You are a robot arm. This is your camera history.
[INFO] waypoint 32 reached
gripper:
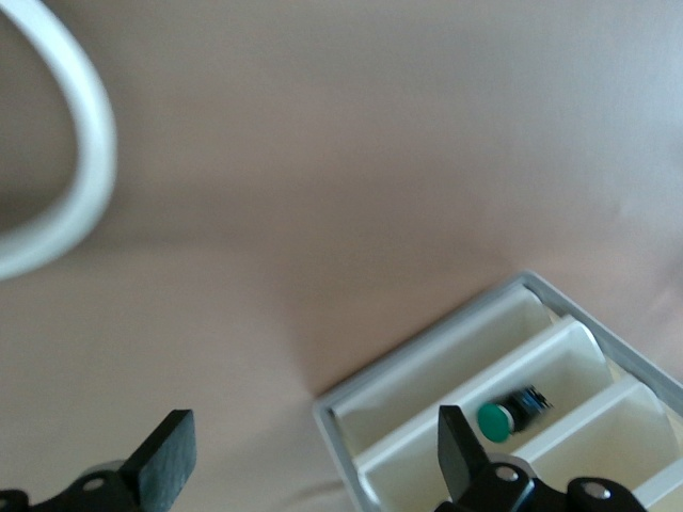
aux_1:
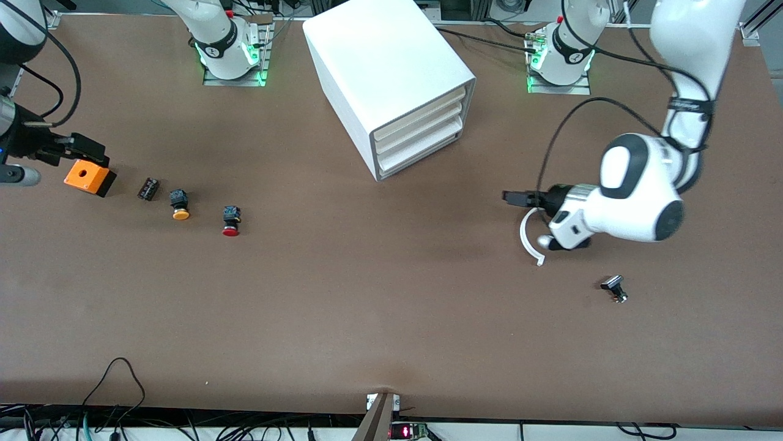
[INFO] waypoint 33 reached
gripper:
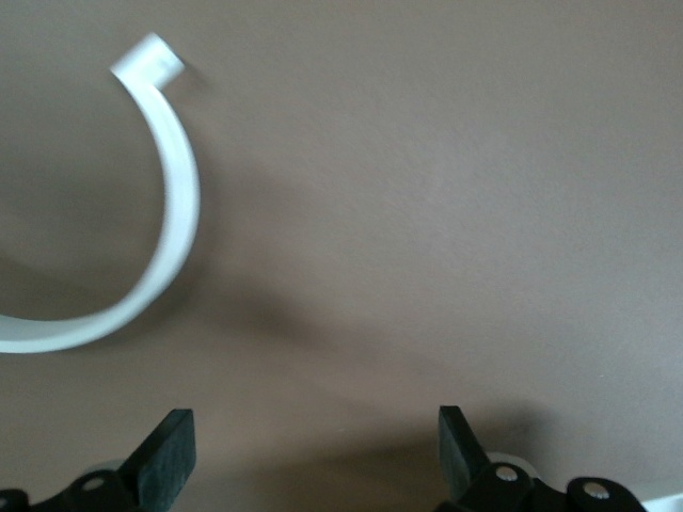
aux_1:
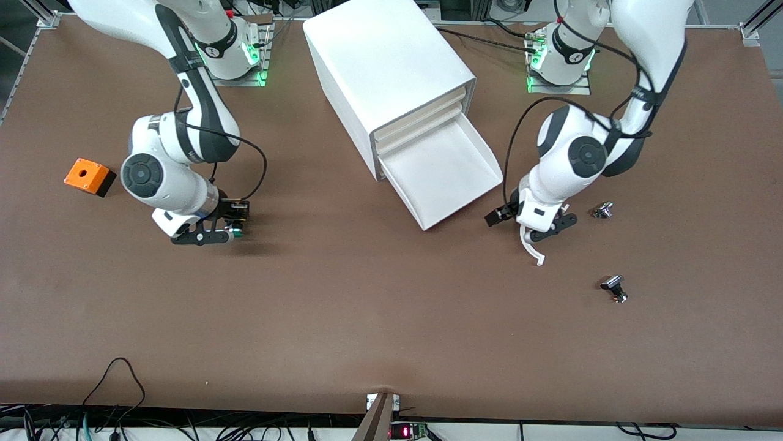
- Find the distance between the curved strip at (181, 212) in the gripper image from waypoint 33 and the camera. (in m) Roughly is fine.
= 0.20
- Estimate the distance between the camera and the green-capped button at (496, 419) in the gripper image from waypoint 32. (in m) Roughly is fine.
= 0.41
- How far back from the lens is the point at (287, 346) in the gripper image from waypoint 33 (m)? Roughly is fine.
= 0.24
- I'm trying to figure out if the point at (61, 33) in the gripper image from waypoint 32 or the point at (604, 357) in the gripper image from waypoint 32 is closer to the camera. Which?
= point at (61, 33) in the gripper image from waypoint 32
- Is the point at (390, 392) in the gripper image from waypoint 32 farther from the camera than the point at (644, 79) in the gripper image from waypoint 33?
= yes
